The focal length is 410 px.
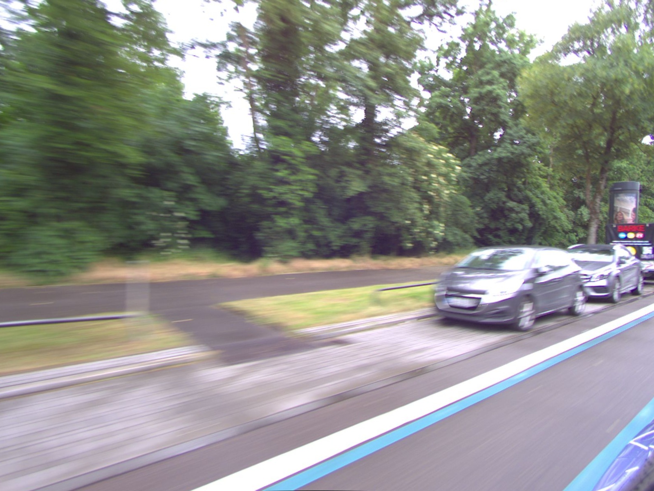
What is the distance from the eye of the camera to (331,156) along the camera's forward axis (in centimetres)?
1558

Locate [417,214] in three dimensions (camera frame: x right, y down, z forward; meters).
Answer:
(3.70, -1.22, 16.80)

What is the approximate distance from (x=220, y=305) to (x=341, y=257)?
848cm

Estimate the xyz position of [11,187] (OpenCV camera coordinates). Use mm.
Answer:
(-8403, -1492, 10596)

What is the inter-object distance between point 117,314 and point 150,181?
29.3ft

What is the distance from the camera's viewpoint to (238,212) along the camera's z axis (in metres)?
19.1

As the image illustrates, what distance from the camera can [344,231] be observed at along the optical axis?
1602 centimetres

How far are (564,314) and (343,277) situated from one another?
259 inches

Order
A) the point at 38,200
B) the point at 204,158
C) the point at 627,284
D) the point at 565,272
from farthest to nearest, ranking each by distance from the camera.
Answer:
1. the point at 204,158
2. the point at 627,284
3. the point at 38,200
4. the point at 565,272

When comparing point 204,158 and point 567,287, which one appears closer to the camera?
point 567,287

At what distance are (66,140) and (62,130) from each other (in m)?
1.28

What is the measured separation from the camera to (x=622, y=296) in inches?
425

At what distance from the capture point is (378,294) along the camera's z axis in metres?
9.34

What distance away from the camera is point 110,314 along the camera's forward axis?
6902 mm

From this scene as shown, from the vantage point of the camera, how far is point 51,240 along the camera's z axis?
30.3ft

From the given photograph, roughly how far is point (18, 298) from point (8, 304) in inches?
15.5

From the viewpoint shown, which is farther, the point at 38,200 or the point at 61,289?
the point at 38,200

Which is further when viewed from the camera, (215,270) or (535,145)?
(535,145)

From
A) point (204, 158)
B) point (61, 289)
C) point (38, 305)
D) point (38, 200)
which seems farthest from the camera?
point (204, 158)

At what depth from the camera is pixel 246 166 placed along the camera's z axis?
17.2 meters

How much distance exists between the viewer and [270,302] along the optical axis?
835 cm

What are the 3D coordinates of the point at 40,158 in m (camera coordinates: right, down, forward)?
(-7.14, -2.09, 9.91)

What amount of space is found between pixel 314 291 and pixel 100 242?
708cm
